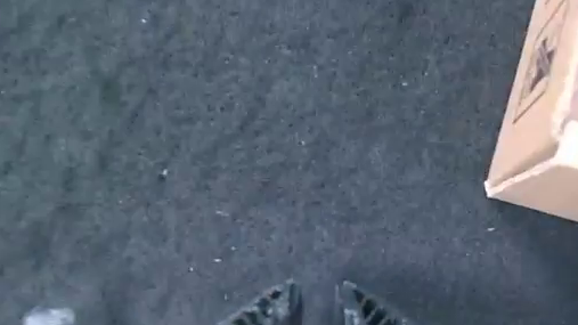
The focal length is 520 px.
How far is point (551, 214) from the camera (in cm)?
14.2
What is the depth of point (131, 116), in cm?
14.9
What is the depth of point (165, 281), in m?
0.14
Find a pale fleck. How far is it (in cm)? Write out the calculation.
Pixel: (45, 319)
Opposite edges: (22, 322), (74, 322)
Apparent size = 74 - 22 = 52 px
Real size ≈ 1.5 cm
Depth = focal length · real size / apparent size = 520 · 1.5 / 52 = 15.0 cm
